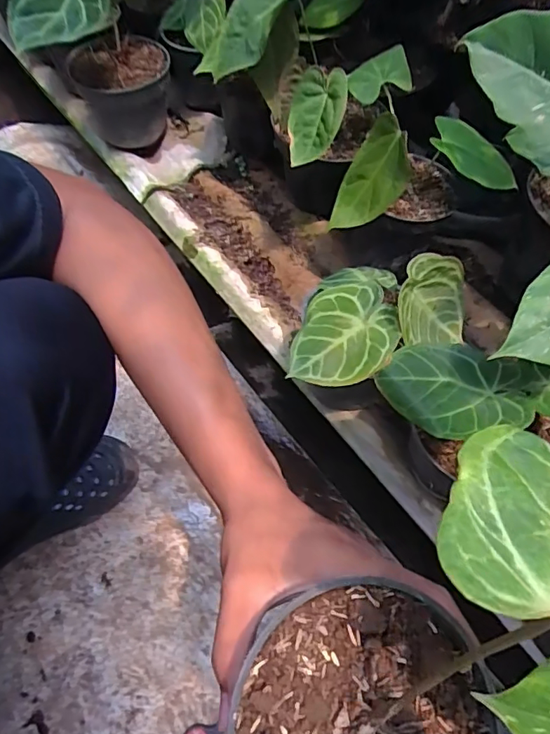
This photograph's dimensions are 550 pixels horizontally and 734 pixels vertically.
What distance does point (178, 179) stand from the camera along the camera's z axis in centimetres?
72.2

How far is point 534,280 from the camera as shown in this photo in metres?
0.283

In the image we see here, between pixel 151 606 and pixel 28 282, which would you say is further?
pixel 151 606

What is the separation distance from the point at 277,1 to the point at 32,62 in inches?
20.54

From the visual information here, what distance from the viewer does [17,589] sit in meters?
0.629

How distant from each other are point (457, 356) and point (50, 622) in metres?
0.573

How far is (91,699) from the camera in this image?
1.898 feet

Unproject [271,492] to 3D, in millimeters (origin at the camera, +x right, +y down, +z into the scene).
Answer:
(-2, 77, 313)

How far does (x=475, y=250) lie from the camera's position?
2.272ft

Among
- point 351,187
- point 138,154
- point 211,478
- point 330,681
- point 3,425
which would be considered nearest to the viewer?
point 330,681

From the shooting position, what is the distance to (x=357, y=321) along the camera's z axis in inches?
16.64

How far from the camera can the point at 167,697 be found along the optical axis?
57.7cm

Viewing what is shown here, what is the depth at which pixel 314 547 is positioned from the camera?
0.285 meters

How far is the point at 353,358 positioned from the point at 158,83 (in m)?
0.495

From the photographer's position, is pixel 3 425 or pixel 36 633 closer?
pixel 3 425

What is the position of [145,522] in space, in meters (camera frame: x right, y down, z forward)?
(-0.172, 0.206, 0.673)

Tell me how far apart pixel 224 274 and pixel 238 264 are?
2.8cm

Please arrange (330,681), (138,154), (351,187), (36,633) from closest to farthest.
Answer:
1. (330,681)
2. (351,187)
3. (36,633)
4. (138,154)

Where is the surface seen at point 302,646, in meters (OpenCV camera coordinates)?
(0.012, 0.126, 0.228)

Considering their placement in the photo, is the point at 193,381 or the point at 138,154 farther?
the point at 138,154

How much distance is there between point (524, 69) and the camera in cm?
31.7

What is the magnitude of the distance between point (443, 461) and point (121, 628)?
17.47 inches

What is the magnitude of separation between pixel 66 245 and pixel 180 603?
472mm
